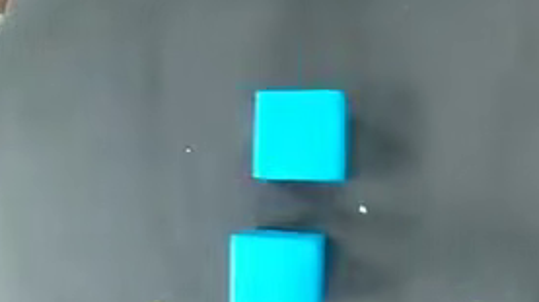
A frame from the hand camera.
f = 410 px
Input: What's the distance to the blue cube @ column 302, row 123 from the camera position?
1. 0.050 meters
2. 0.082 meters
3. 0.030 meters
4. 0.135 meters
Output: 4
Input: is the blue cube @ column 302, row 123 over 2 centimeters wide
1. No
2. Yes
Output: 2
